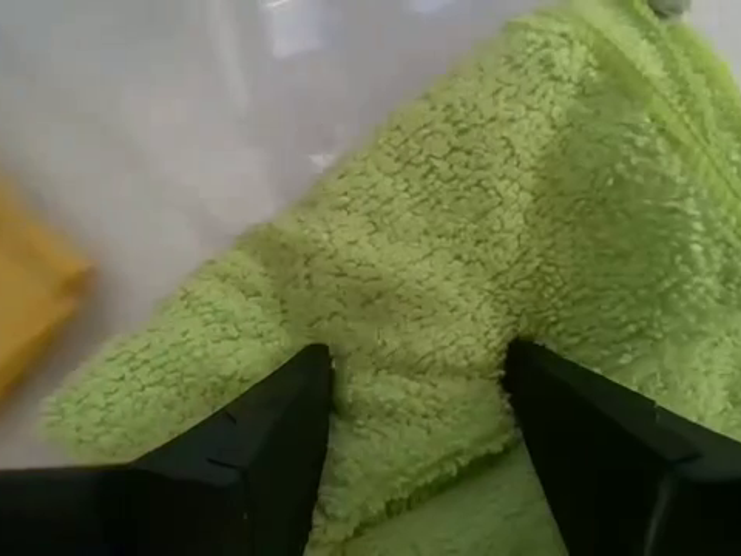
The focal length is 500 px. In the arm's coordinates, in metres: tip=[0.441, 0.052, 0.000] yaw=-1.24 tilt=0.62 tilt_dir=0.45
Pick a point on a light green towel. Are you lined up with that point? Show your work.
Light green towel: at (496, 264)
Where the gripper would land if lowered vertically: (426, 364)
Gap right in the picture ≈ 0.015 m
Gap up in the picture ≈ 0.019 m
Picture right, in the arm's axes = (cos(yaw), sin(yaw)) = (cos(-1.24), sin(-1.24)) = (0.325, -0.946)
Picture up, in the arm's axes = (-sin(yaw), cos(yaw)) = (0.946, 0.325)
Move = gap right · picture right + gap up · picture up = 0.015 · (0.325, -0.946) + 0.019 · (0.946, 0.325) = (0.023, -0.008) m
Goal = tip + move = (0.441, 0.052) + (0.023, -0.008) = (0.464, 0.044) m
Length of the move = √(0.023² + (-0.008)²) = 0.024 m
Lined up (within 0.02 m)? 0.024 ≥ 0.02, so no
